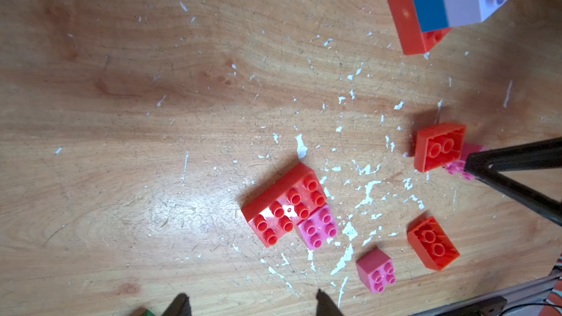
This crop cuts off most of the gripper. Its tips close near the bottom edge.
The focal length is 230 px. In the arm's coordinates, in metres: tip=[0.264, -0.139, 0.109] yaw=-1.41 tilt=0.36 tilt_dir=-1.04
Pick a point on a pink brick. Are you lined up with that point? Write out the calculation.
Pink brick: pixel (375, 267)
Where the gripper would land: (210, 204)
Offset right in the image ≈ 0.167 m
Offset up in the image ≈ -0.089 m
Image right, in the arm's axes = (cos(yaw), sin(yaw)) = (cos(-1.41), sin(-1.41)) = (0.160, -0.987)
Image up, in the arm's axes = (-sin(yaw), cos(yaw)) = (0.987, 0.160)
Move = offset right * image right + offset up * image up = 0.167 * (0.160, -0.987) + (-0.089) * (0.987, 0.160) = (-0.061, -0.179) m
New position = tip + move = (0.264, -0.139) + (-0.061, -0.179) = (0.203, -0.318) m
Length of the move = sqrt((-0.061)^2 + (-0.179)^2) = 0.189 m
Lined up (within 0.02 m)? 0.189 >= 0.02, so no
